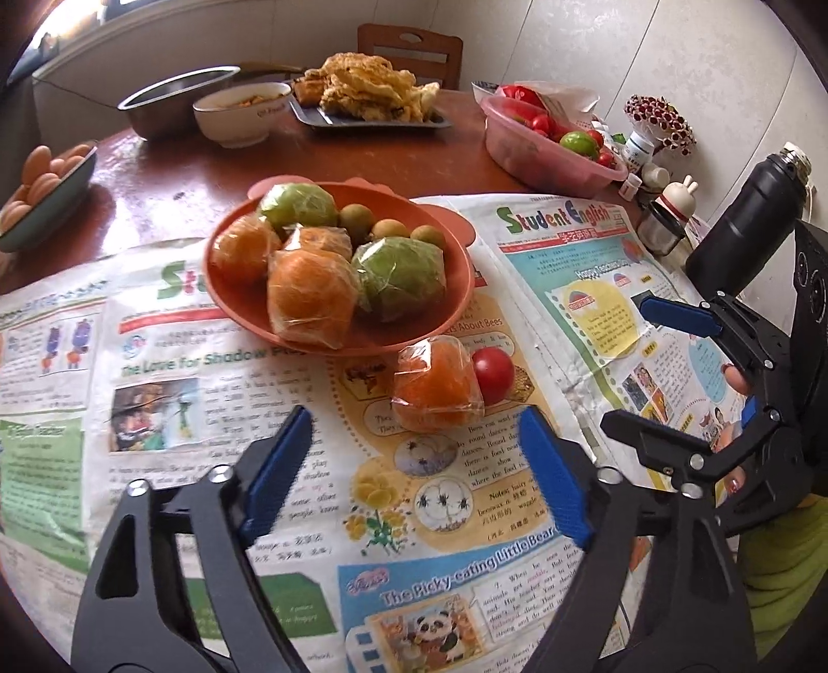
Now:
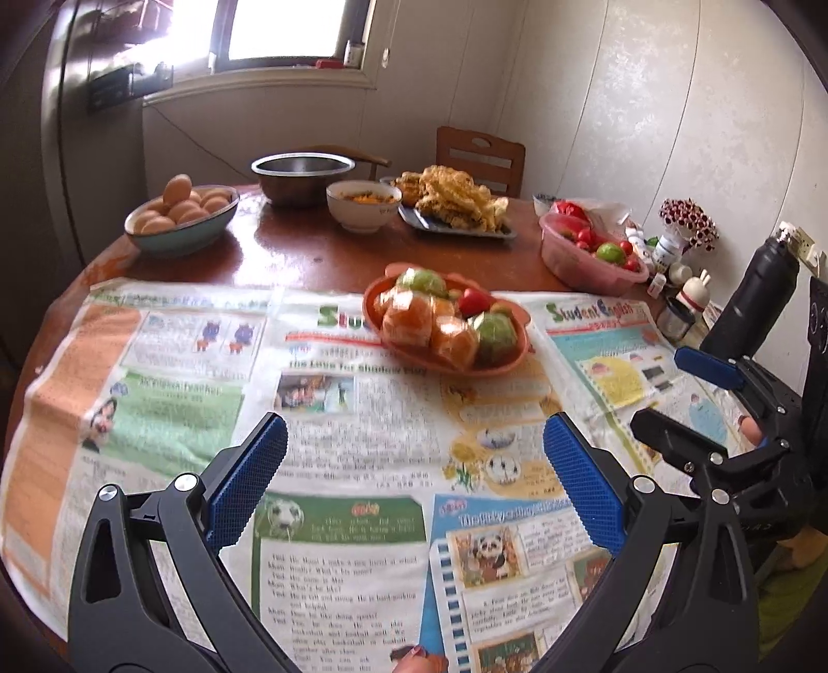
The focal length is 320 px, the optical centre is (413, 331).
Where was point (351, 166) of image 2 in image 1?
[234, 72]
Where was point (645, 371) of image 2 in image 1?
[635, 299]
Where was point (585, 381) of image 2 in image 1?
[563, 323]
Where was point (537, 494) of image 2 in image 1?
[500, 534]
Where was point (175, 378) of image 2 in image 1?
[29, 419]
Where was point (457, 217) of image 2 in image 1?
[371, 108]
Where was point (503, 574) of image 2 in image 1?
[456, 656]
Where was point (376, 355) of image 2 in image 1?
[232, 332]
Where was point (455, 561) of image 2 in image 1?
[384, 652]
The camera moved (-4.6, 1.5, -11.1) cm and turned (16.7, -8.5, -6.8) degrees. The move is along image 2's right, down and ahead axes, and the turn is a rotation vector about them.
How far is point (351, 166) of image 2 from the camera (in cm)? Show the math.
Match in image 1: (234, 72)
Lens distortion: too large to triangulate
Depth by eye ≈ 50.5 cm
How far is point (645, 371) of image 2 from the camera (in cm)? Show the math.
Match in image 1: (635, 299)
Lens distortion: too large to triangulate
Depth by eye ≈ 32.8 cm
